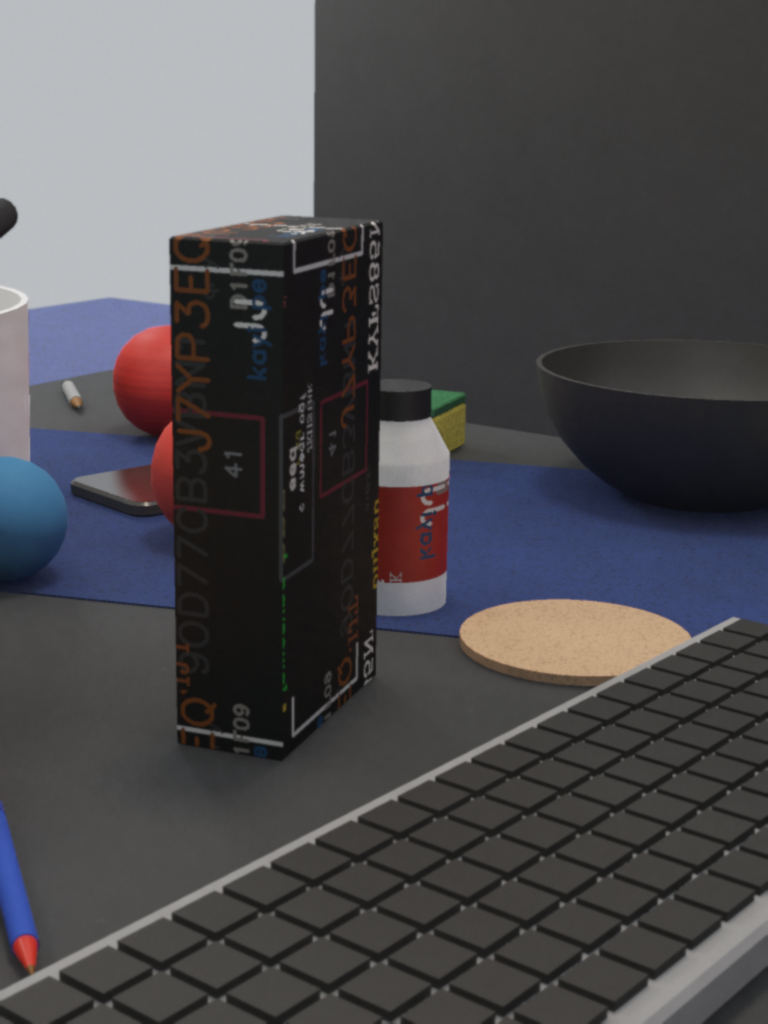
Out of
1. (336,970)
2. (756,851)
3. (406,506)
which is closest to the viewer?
(336,970)

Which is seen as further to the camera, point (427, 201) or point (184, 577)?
point (427, 201)

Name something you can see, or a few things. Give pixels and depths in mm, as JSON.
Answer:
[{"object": "pen", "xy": [71, 394], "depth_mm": 1156}, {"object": "bottle", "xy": [411, 502], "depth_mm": 715}]

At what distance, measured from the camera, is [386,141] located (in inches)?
56.69

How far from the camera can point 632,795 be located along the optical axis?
20.15 inches

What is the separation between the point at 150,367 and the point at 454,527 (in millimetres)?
257

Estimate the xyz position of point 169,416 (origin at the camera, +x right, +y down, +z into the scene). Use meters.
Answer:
(-0.132, -0.059, 1.031)

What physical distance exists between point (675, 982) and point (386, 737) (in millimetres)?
202

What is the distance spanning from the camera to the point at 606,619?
28.13 inches

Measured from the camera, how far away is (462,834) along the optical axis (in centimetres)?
48.3

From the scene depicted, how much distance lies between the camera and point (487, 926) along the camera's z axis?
1.417 feet

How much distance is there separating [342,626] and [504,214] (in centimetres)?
83.3

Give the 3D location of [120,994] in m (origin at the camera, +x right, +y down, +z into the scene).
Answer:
(-0.063, 0.115, 0.398)

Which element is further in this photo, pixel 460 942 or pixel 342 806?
pixel 342 806

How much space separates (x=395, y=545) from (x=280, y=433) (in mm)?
182

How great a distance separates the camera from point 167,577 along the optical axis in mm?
776

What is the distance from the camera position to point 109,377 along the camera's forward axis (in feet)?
4.16

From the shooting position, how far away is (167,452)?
2.638 ft
